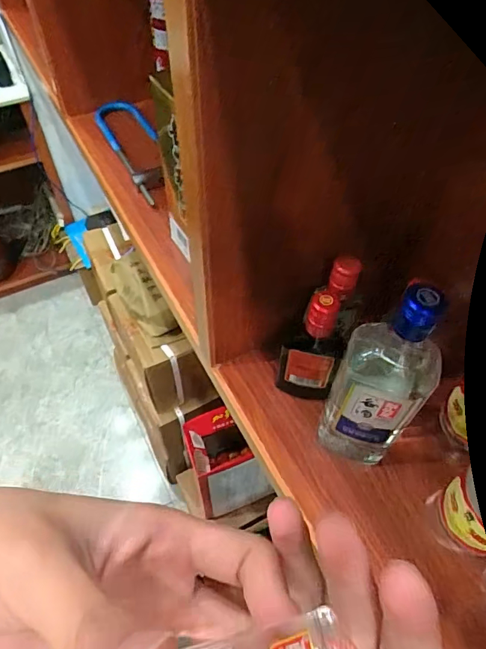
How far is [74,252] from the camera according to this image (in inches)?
69.70

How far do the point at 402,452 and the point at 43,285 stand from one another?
5.954ft

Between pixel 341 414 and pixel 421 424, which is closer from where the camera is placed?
pixel 341 414

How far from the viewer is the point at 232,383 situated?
53.0 cm

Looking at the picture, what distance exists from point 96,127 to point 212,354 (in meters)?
0.556

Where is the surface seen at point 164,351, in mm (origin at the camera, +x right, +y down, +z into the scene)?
(-166, 57, 936)

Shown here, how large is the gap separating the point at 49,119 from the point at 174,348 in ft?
3.417

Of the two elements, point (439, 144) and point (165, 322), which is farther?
point (165, 322)

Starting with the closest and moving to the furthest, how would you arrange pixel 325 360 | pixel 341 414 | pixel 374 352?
pixel 374 352 → pixel 341 414 → pixel 325 360

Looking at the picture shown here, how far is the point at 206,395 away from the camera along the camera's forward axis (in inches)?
42.26

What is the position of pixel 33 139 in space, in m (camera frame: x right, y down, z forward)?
(-0.739, -0.652, 1.566)

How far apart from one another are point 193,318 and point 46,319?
1.511 metres

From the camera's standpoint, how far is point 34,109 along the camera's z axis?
1.478 meters

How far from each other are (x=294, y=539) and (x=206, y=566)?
0.036 metres

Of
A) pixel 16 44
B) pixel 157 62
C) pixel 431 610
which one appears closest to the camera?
pixel 431 610

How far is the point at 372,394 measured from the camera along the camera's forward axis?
363 millimetres

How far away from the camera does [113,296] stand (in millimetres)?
1009

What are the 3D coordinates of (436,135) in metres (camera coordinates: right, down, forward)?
(0.160, -0.156, 0.365)

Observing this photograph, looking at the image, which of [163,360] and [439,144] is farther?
[163,360]

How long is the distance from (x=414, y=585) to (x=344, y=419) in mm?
280

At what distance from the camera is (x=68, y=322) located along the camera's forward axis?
6.119 feet

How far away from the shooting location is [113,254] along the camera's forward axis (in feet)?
3.553

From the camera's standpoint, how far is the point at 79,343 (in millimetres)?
1845
